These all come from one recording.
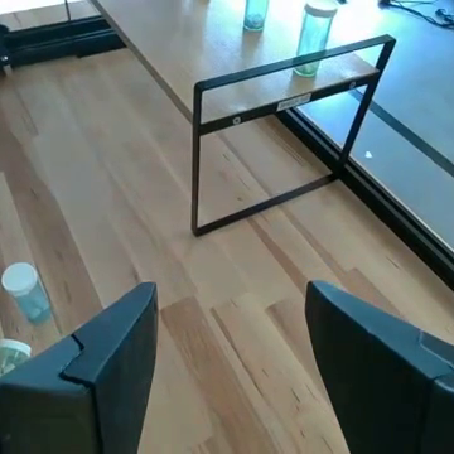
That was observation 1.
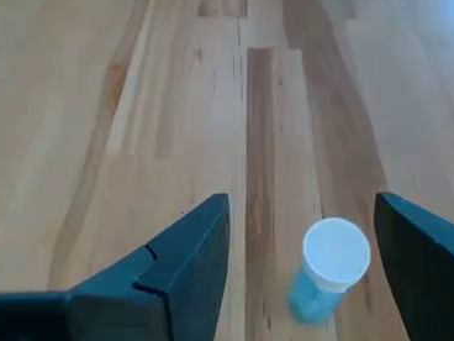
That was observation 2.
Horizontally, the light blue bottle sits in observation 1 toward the left.
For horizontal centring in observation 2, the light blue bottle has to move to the left.
